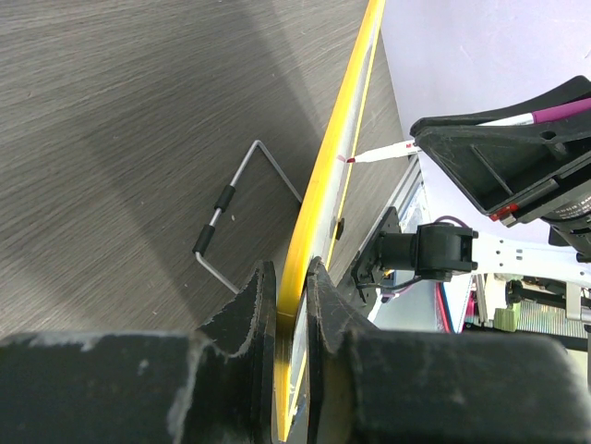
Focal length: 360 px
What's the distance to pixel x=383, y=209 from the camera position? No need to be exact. 0.66 meters
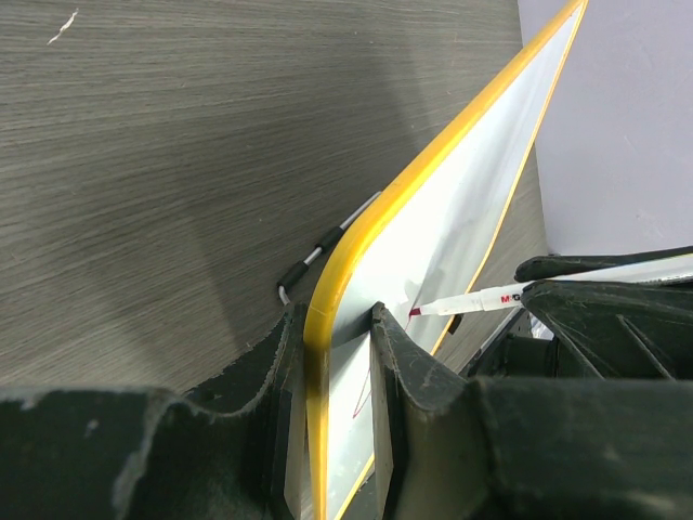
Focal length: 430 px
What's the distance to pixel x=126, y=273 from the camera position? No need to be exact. 0.23 meters
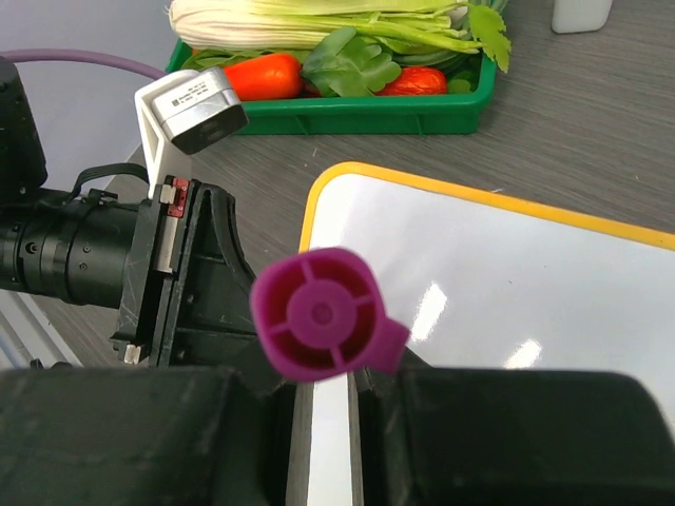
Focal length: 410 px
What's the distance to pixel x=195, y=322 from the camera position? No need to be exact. 0.22 meters
